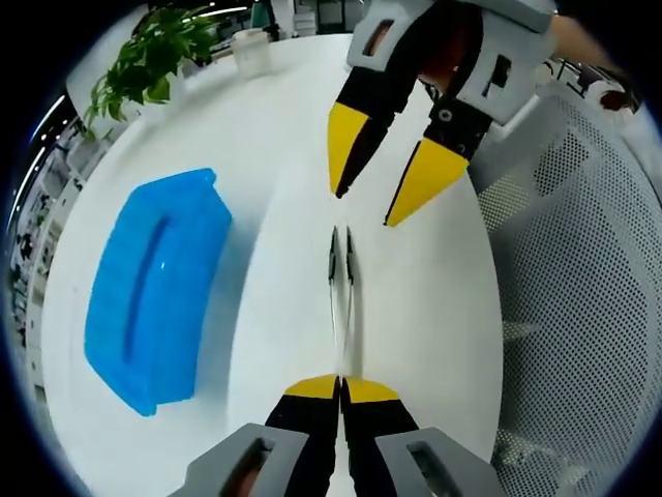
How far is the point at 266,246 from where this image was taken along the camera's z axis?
0.520 feet

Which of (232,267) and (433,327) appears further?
(232,267)

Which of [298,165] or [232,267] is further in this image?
[298,165]

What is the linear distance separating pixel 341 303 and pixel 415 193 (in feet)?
0.278

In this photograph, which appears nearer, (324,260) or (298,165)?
(324,260)

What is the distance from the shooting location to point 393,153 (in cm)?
19.5

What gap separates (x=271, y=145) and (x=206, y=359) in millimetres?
221

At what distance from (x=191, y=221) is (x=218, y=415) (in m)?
0.136

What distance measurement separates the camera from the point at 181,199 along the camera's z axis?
0.147m

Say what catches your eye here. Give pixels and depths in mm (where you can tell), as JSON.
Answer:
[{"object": "white table", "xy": [434, 312], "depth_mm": 137}, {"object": "tweezers", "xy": [351, 271], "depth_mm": 147}, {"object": "mesh chair", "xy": [590, 291]}, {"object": "blue container", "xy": [156, 291]}]

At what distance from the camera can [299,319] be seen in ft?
0.452

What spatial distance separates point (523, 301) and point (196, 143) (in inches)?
17.48

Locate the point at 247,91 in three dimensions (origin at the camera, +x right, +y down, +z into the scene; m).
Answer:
(-0.191, -0.356, 0.299)

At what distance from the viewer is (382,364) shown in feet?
0.412

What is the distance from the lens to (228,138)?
225 mm

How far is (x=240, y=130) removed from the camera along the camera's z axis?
0.230 meters

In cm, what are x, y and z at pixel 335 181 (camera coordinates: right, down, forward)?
(-0.4, -4.4, 10.4)

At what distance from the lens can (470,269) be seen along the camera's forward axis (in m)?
0.147
